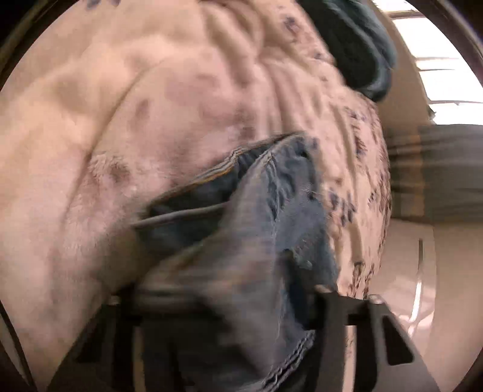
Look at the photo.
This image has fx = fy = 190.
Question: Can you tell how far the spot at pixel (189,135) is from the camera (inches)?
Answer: approx. 4.3 in

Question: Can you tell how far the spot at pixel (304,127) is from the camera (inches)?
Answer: approx. 8.4 in

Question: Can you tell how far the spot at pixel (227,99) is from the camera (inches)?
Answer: approx. 5.0 in

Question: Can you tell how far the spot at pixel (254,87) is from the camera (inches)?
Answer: approx. 6.0 in

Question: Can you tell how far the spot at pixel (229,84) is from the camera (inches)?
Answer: approx. 5.1 in

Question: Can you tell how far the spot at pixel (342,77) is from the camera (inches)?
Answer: approx. 17.4 in

